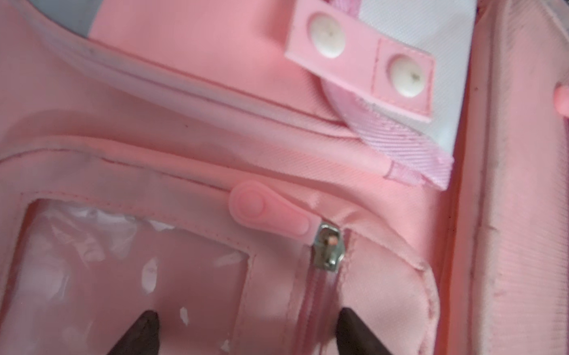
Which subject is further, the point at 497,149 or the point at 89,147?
the point at 497,149

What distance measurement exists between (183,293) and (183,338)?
1.5 cm

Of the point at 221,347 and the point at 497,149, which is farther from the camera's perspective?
the point at 497,149

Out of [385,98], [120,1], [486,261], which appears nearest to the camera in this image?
[120,1]

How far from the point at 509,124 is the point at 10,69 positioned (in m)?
0.200

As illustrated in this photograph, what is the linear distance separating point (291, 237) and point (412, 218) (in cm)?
6.1

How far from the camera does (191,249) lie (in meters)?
0.096

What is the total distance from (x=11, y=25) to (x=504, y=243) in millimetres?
207

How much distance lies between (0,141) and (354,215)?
0.413 feet

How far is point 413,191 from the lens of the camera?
0.410 ft

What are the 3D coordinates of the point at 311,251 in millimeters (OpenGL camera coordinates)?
(9, -25, -101)

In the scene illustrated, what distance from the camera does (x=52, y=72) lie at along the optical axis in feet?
0.270

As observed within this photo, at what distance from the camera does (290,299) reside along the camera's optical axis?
0.338 ft

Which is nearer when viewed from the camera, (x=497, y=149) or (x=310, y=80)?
(x=310, y=80)

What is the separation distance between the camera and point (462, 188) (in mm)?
131

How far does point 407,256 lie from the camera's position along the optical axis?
0.372ft

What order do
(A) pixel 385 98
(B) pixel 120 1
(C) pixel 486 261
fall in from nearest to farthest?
(B) pixel 120 1 → (A) pixel 385 98 → (C) pixel 486 261

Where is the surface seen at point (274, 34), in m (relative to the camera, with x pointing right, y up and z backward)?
(-0.004, 0.046, -0.093)

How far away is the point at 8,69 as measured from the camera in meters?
0.079

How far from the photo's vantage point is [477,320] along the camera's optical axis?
0.121m

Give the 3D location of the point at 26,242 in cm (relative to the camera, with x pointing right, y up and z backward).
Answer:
(-8.6, -2.1, -7.9)

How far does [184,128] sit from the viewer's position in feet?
0.316

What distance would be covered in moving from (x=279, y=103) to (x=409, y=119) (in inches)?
1.92
